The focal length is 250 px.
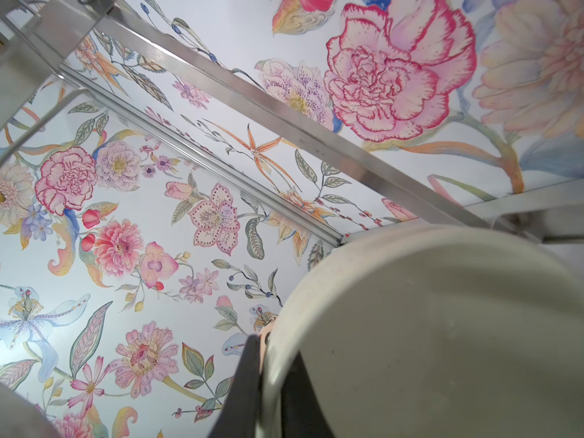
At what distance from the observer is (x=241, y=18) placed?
25.1 centimetres

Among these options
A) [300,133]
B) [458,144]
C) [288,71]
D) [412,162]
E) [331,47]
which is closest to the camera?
[300,133]

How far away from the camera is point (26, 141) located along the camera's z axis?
1.827 ft

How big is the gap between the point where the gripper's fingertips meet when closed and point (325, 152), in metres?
0.109

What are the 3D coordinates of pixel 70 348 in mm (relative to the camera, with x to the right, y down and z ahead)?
(-513, 281, 529)

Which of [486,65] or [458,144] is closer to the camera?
[486,65]

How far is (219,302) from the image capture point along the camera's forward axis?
0.617m

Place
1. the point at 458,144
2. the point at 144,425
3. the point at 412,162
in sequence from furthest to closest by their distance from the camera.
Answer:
1. the point at 144,425
2. the point at 412,162
3. the point at 458,144

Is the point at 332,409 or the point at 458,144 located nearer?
the point at 332,409

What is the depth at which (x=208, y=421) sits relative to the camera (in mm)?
576

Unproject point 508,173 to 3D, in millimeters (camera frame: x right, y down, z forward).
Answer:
(210, -42, 261)

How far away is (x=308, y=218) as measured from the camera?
26.23 inches

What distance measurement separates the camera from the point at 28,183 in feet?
1.796

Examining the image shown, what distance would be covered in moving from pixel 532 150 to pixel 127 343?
759mm

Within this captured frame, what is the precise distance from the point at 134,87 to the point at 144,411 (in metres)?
0.696

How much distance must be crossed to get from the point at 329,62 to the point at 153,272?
0.586m

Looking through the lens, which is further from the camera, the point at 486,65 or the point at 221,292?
the point at 221,292

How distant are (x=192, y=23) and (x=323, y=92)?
0.602ft

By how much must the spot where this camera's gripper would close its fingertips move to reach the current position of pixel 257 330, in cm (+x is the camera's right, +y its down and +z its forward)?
(-8.1, 21.8, 53.2)

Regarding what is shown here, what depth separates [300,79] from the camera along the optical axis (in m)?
0.288

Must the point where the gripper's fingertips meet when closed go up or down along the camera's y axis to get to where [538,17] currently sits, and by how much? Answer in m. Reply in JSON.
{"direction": "up", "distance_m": 0.161}

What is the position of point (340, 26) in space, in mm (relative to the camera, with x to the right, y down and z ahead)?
(42, -161, 216)

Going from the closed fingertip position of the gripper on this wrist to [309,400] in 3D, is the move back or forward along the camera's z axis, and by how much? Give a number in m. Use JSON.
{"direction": "back", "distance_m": 0.031}

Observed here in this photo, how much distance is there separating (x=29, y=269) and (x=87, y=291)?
0.466 ft

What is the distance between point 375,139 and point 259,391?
11.84 inches

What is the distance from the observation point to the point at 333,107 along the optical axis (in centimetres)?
30.0

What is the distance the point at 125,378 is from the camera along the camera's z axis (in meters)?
0.548
